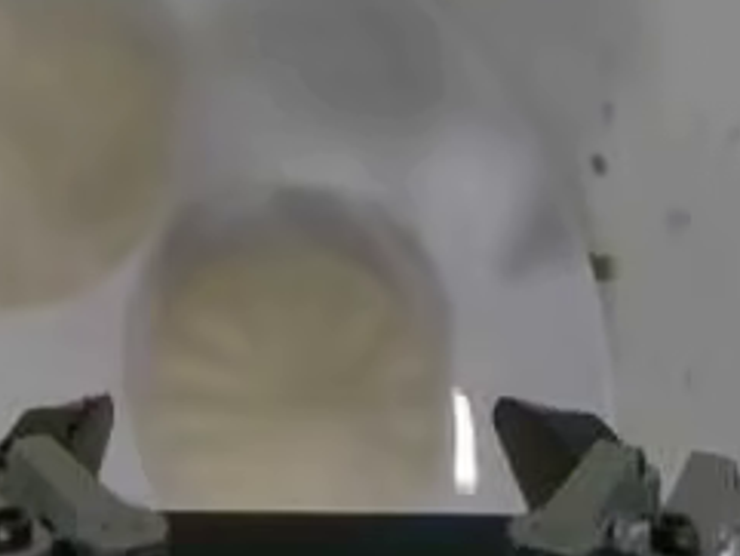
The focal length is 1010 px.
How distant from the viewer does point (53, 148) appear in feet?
0.820

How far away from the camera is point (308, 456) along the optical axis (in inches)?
10.95

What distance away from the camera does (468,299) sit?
0.282 meters

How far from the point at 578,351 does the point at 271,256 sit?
0.088 metres

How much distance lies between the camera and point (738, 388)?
32.4cm

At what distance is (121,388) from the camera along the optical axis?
26.3cm

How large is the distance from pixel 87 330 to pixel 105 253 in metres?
0.021

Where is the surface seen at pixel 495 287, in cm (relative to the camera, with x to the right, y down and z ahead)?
(3.3, 0.2, 28.2)

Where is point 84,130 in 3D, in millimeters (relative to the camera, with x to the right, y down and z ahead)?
(-74, -38, 252)

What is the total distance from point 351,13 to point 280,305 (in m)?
0.080

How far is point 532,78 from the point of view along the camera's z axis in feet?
0.973

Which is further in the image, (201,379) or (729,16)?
(729,16)

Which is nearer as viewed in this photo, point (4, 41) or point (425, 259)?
point (4, 41)

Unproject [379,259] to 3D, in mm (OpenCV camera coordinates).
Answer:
(2, -5, 277)

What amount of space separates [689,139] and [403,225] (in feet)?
0.322

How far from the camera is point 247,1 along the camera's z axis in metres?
0.255

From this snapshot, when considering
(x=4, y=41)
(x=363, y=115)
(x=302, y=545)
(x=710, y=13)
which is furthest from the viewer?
(x=710, y=13)

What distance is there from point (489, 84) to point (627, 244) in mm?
72

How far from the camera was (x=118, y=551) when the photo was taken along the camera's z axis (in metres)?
0.146

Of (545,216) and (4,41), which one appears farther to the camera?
(545,216)

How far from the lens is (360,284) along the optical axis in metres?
0.277

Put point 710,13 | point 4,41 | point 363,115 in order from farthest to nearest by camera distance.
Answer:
1. point 710,13
2. point 363,115
3. point 4,41

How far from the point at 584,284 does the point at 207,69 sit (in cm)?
11.8
